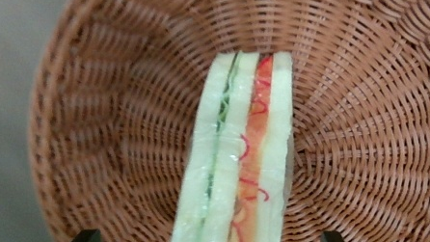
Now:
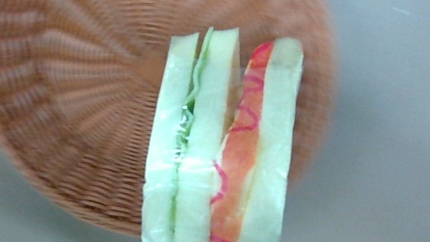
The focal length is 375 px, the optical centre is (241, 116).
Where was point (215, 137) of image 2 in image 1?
moved
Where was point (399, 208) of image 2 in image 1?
out of view
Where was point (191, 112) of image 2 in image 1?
moved
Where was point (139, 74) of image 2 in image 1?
hidden
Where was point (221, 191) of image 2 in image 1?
moved
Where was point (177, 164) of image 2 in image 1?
moved
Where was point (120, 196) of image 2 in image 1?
out of view
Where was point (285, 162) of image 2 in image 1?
moved
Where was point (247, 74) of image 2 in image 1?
moved
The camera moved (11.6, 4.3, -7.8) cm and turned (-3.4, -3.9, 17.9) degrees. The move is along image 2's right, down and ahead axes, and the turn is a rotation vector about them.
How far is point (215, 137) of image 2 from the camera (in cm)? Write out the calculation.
Match in image 1: it moved, so can't triangulate
Estimated depth ≈ 12.4 cm
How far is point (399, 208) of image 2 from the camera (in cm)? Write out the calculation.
Match in image 1: out of view, so can't triangulate
Estimated depth ≈ 36.6 cm
